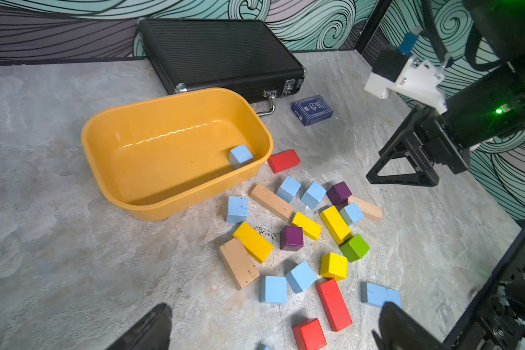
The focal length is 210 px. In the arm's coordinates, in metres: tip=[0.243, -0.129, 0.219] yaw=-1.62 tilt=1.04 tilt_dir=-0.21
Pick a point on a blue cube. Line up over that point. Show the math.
Blue cube: pixel (273, 284)
Spot straight below the gripper: (232, 320)
Gap right in the picture ≈ 0.048 m
Gap up in the picture ≈ 0.037 m
Picture right, in the arm's axes = (cos(yaw), sin(yaw)) = (cos(-1.62), sin(-1.62)) = (-0.049, -0.999)
Picture up, in the arm's axes = (-sin(yaw), cos(yaw)) = (0.999, -0.049)
Move = gap right * picture right + gap up * picture up = 0.048 * (-0.049, -0.999) + 0.037 * (0.999, -0.049) = (0.035, -0.050) m
Target = tip + move = (0.243, -0.129) + (0.035, -0.050) = (0.278, -0.179) m
Length of the move = sqrt(0.035^2 + (-0.050)^2) = 0.061 m
Lined up before the move (within 0.02 m)? 0.061 >= 0.02, so no
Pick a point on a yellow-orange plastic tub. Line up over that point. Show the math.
Yellow-orange plastic tub: pixel (159, 144)
Spot straight below the gripper: (232, 320)
Gap right in the picture ≈ -0.148 m
Gap up in the picture ≈ 0.241 m
Picture right, in the arm's axes = (cos(yaw), sin(yaw)) = (cos(-1.62), sin(-1.62)) = (-0.049, -0.999)
Picture up, in the arm's axes = (-sin(yaw), cos(yaw)) = (0.999, -0.049)
Move = gap right * picture right + gap up * picture up = -0.148 * (-0.049, -0.999) + 0.241 * (0.999, -0.049) = (0.248, 0.136) m
Target = tip + move = (0.243, -0.129) + (0.248, 0.136) = (0.491, 0.007) m
Length of the move = sqrt(0.248^2 + 0.136^2) = 0.283 m
Lined up before the move (within 0.02 m)? 0.283 >= 0.02, so no
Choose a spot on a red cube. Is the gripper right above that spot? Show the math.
Red cube: pixel (308, 335)
Spot straight below the gripper: (232, 320)
Gap right in the picture ≈ 0.094 m
Gap up in the picture ≈ -0.016 m
Picture right, in the arm's axes = (cos(yaw), sin(yaw)) = (cos(-1.62), sin(-1.62)) = (-0.049, -0.999)
Picture up, in the arm's axes = (-sin(yaw), cos(yaw)) = (0.999, -0.049)
Move = gap right * picture right + gap up * picture up = 0.094 * (-0.049, -0.999) + (-0.016) * (0.999, -0.049) = (-0.021, -0.093) m
Target = tip + move = (0.243, -0.129) + (-0.021, -0.093) = (0.222, -0.222) m
Length of the move = sqrt((-0.021)^2 + (-0.093)^2) = 0.095 m
Lined up (within 0.02 m)? 0.095 >= 0.02, so no
